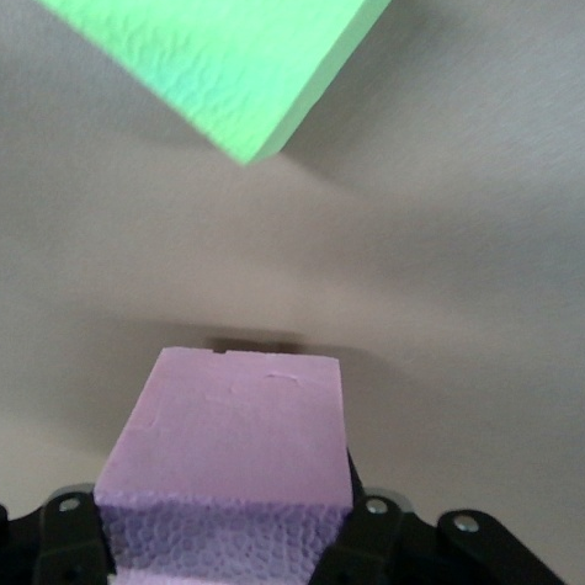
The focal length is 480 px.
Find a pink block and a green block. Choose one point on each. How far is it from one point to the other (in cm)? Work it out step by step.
Pink block: pixel (222, 487), depth: about 11.0 cm
Green block: pixel (242, 62), depth: about 9.7 cm
Difference across the image: about 9.2 cm
Depth difference = 11.0 - 9.7 = 1.3 cm
Distance = sqrt(difference across the image^2 + depth difference^2) = sqrt(9.2^2 + 1.3^2) = 9.3 cm
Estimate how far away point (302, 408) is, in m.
0.137
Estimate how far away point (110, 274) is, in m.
0.181
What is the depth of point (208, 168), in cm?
16.4
